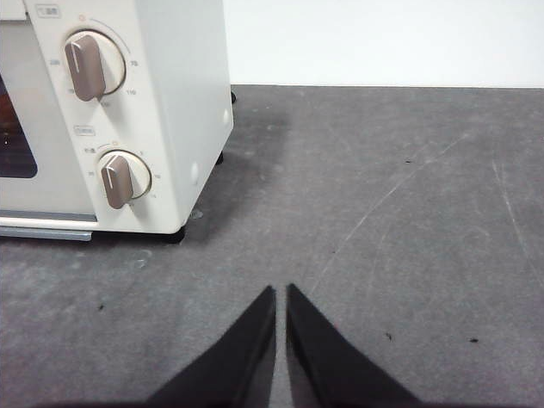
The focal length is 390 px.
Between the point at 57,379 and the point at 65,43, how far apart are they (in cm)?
19.4

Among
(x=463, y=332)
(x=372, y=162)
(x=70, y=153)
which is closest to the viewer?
(x=463, y=332)

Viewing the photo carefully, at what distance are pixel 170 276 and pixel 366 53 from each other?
1.724 feet

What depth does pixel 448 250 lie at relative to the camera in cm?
31.7

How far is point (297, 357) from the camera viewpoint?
9.2 cm

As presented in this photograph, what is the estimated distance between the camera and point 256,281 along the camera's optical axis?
292 mm

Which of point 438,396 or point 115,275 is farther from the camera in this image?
point 115,275

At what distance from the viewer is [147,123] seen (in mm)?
248

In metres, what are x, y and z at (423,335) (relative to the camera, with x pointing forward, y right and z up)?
(0.249, 0.097, -0.084)

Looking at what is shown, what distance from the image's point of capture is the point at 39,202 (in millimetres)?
301

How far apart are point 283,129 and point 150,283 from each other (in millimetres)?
312

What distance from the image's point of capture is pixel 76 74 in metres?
0.22

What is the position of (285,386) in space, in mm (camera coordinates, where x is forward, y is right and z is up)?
(221, 8, -104)

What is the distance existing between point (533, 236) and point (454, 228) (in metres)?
0.06

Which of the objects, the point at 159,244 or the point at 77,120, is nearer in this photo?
the point at 77,120

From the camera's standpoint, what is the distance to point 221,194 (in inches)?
15.55

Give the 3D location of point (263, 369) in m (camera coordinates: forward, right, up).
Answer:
(0.092, -0.002, -0.039)

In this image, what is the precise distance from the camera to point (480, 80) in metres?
0.66

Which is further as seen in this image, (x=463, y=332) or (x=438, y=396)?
(x=463, y=332)

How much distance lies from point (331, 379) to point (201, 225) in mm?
290

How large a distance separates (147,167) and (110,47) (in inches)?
3.06

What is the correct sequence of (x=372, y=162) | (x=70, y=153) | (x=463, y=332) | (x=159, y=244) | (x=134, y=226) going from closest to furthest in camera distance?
(x=463, y=332) → (x=70, y=153) → (x=134, y=226) → (x=159, y=244) → (x=372, y=162)

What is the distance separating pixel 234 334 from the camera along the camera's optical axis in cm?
8.9
